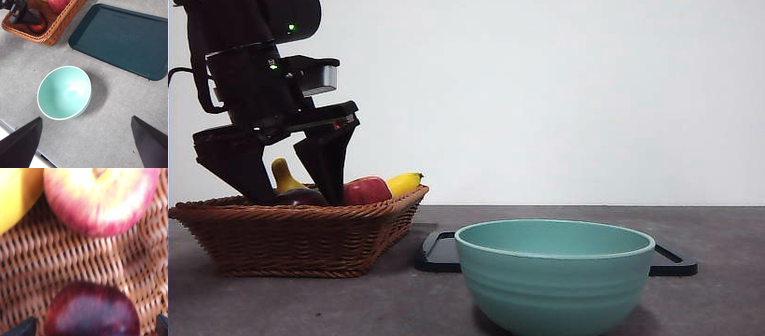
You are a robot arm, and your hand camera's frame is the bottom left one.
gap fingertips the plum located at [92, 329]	1.8 cm
